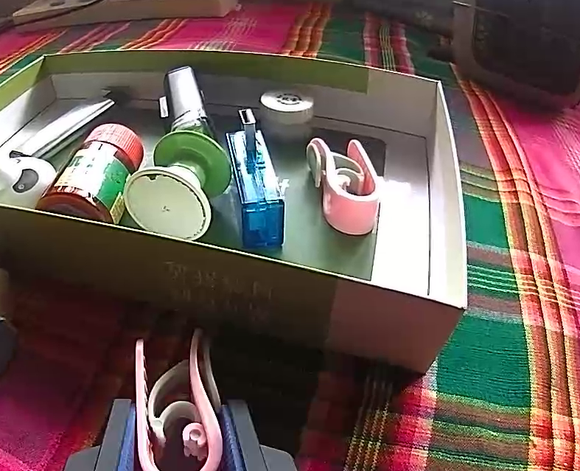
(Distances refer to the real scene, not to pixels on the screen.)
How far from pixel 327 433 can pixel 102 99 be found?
0.719 ft

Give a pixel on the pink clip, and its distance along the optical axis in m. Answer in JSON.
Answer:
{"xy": [177, 433], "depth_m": 0.106}

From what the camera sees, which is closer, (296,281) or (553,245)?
(296,281)

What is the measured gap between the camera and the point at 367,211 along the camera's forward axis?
0.174 m

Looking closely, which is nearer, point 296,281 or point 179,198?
point 296,281

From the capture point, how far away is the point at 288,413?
4.99 inches

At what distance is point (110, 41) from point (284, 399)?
0.364 metres

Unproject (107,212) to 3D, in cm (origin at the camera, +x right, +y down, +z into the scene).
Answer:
(-6.4, -0.9, 15.1)

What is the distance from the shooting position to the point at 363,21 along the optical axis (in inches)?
16.67

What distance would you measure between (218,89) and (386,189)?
11.0 cm

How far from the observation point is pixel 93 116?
232 mm

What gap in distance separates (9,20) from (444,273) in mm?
584

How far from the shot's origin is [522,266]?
7.09 inches

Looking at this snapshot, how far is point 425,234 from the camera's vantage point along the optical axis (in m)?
0.186

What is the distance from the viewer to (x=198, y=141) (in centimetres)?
17.1

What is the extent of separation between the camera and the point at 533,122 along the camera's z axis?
0.291 meters

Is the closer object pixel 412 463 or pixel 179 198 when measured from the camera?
pixel 412 463

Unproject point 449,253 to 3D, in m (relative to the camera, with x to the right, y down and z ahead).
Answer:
(0.055, 0.005, 0.150)
